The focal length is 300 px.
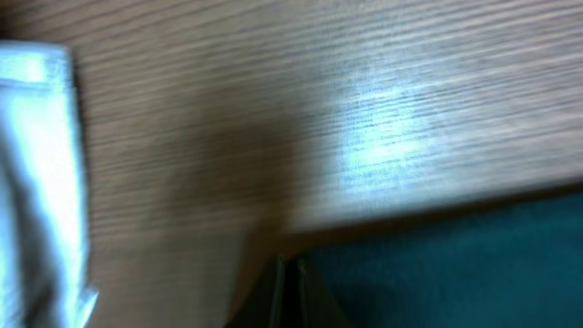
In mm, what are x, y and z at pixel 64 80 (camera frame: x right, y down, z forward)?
(-90, -33, 115)

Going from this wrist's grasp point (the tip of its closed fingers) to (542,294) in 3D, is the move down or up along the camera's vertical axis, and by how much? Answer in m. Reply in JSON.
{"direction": "down", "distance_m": 0.018}

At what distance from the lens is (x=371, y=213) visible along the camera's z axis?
12.3 cm

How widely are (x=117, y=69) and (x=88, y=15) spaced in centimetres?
2.6

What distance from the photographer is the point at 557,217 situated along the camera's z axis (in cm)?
11.6

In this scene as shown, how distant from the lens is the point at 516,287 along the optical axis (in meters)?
0.118

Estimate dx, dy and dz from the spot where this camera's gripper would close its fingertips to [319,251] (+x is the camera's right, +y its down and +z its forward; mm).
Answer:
(12, 3, 30)

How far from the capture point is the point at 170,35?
12.3 centimetres

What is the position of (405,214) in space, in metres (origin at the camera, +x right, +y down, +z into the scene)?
(0.047, 0.021, 0.123)

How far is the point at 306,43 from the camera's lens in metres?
0.120

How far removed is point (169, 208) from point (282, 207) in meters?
0.049

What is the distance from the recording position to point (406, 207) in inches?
4.81

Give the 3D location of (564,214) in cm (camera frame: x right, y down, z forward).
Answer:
(10.8, 2.0, 11.6)

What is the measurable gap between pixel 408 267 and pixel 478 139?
0.059m

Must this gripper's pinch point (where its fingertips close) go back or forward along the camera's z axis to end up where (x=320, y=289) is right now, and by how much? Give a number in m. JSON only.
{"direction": "back", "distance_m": 0.025}

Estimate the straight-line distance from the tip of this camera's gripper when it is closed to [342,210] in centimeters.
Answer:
3.9

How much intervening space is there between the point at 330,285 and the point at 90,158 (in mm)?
118

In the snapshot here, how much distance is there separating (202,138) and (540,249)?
14.4 centimetres

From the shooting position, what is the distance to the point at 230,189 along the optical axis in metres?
0.126

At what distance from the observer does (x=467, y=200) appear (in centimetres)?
12.1

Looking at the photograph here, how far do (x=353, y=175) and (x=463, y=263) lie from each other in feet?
0.186

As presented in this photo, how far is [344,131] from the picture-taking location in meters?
0.122
